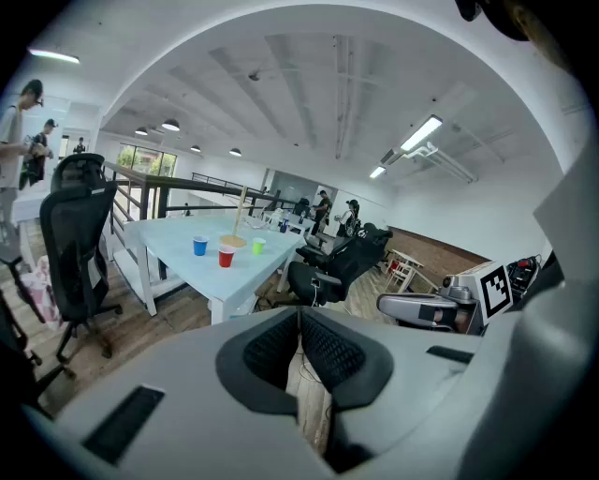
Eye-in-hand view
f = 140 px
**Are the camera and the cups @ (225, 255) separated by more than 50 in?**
No.

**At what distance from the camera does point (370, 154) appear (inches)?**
The depth is 175.7 in.

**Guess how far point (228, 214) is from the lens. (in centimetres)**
Roughly 145.1 cm.

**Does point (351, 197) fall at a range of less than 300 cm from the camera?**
No.

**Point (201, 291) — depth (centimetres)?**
That's 42.2 cm.

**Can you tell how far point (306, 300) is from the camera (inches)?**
Approximately 49.8 in.

